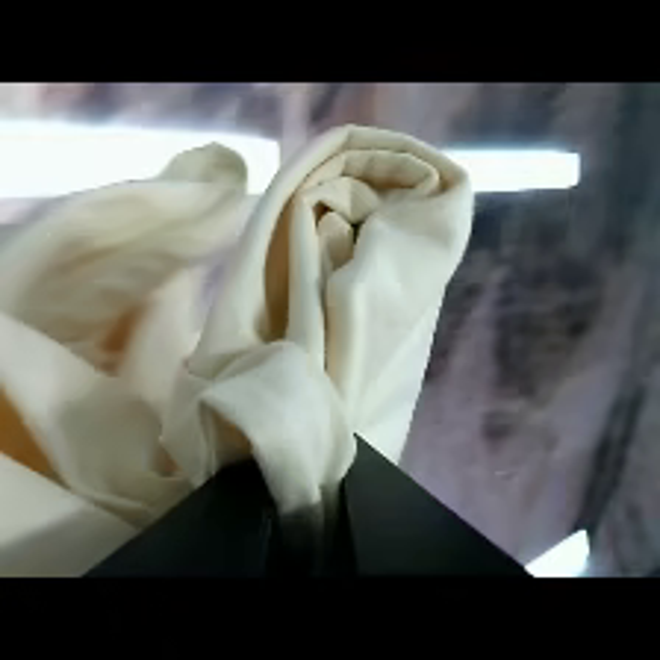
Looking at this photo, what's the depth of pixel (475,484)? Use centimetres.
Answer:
About 48.1 cm
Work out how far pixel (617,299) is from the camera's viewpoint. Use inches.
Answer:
About 22.8 in
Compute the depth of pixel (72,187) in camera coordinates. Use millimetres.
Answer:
About 305 mm
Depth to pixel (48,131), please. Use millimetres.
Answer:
About 300 mm
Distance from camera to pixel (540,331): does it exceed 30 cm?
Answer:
Yep
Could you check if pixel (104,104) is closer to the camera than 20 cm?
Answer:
Nope
